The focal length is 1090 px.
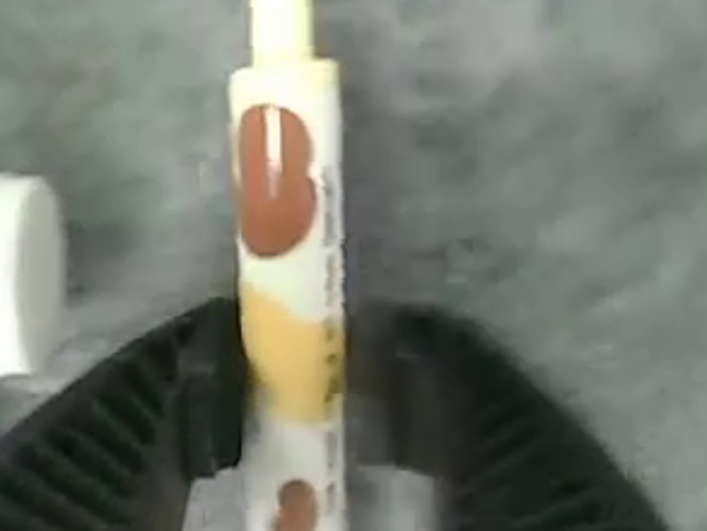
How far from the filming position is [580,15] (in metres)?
0.112

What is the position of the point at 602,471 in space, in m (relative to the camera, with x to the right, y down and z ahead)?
(0.022, 0.018, 0.099)

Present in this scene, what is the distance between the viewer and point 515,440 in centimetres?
10.4

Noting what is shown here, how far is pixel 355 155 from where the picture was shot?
0.117m

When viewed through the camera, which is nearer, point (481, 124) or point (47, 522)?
point (47, 522)

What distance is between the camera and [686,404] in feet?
0.407

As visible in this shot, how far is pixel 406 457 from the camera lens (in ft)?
0.375

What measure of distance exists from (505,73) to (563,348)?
0.032 metres

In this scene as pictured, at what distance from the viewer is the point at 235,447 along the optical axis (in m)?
0.115

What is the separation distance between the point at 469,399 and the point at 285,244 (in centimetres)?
2.4

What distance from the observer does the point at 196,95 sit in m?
0.115

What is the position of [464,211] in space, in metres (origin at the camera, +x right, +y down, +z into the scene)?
(0.012, -0.006, 0.118)

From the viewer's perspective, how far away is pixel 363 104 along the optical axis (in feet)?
0.378

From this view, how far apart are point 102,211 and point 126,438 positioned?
28 millimetres

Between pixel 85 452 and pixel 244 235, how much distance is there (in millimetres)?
26

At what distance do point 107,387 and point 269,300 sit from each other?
18mm

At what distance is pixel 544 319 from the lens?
0.122 m

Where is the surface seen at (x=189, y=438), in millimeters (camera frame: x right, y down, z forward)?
(-16, 17, 110)

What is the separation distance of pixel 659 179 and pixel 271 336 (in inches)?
1.76
